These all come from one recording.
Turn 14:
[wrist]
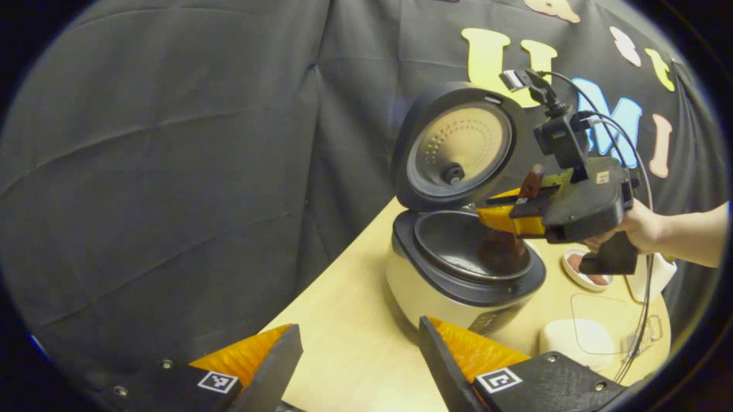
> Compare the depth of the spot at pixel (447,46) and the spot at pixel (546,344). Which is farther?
spot at pixel (447,46)
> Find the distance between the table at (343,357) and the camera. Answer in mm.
320
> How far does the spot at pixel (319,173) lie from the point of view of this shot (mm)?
994
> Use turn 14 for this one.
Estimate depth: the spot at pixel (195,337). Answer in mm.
607
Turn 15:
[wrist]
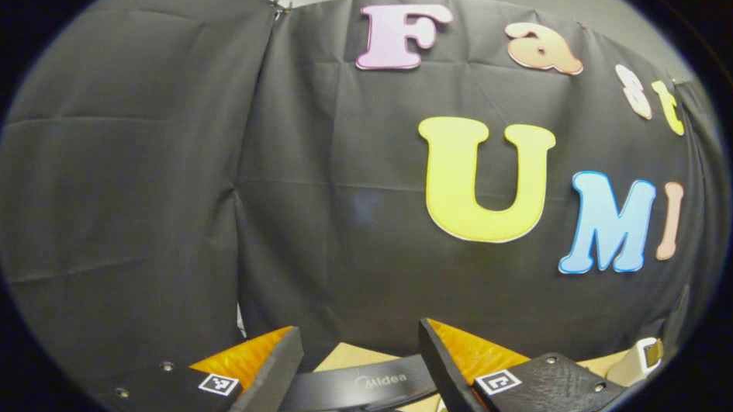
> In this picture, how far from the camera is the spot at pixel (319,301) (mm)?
681
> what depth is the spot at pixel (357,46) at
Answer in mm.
637
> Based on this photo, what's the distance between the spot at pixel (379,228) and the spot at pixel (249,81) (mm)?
684
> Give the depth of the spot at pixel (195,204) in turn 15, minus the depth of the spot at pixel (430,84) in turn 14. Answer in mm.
-179
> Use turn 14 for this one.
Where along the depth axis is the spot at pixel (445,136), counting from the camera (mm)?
379
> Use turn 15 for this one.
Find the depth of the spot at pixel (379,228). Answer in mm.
636
